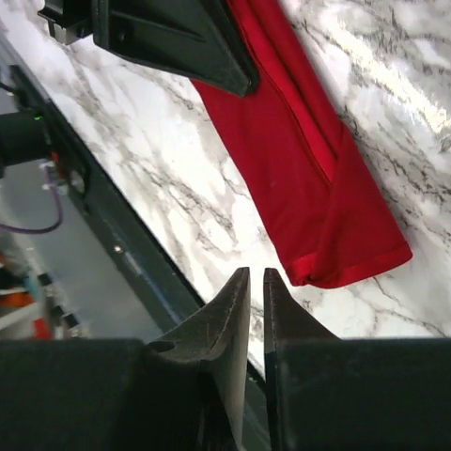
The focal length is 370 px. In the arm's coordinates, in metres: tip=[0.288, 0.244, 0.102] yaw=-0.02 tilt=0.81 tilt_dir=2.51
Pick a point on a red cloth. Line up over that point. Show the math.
Red cloth: pixel (331, 225)
Going straight down, the gripper lands at: (340, 223)
Error right in the image ≈ -0.005 m
Error up in the image ≈ -0.001 m
Image right, in the arm's axes = (cos(yaw), sin(yaw)) = (cos(-0.02), sin(-0.02)) = (1.000, -0.020)
Image up, in the arm's axes = (-sin(yaw), cos(yaw)) = (0.020, 1.000)
Move = error right · image right + error up · image up = -0.005 · (1.000, -0.020) + (-0.001) · (0.020, 1.000) = (-0.005, -0.001) m
New position = tip + move = (0.288, 0.244) + (-0.005, -0.001) = (0.283, 0.243) m
Length of the move = √((-0.005)² + (-0.001)²) = 0.005 m
Lined up before the move (within 0.02 m)? 0.005 < 0.02, so yes
